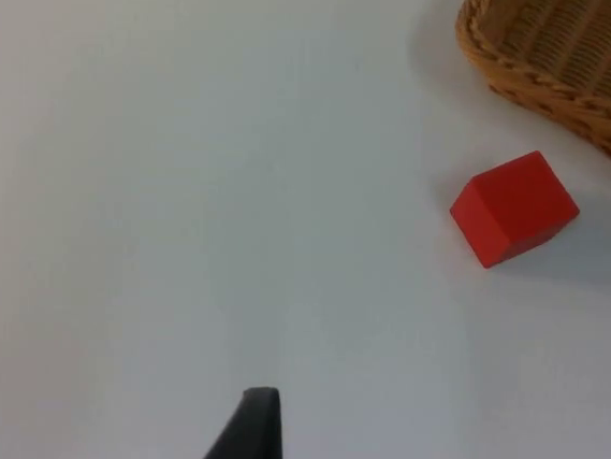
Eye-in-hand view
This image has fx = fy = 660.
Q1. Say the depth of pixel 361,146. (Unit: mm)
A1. 462 mm from the camera.

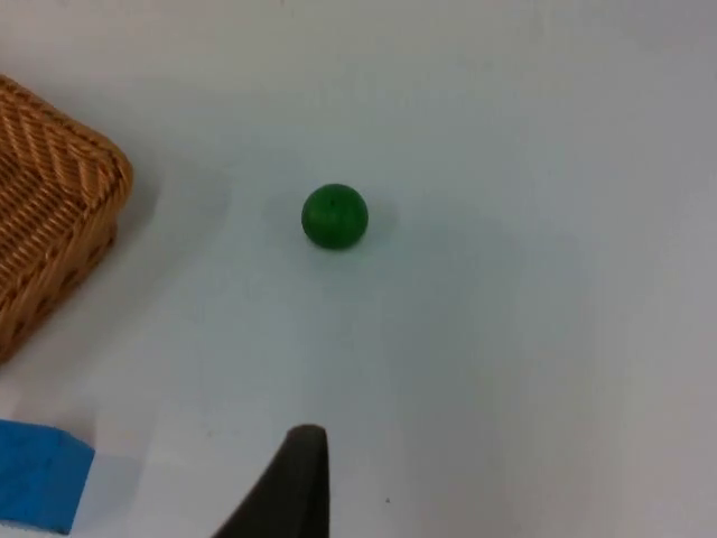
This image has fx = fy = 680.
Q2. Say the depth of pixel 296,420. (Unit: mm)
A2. 412 mm from the camera.

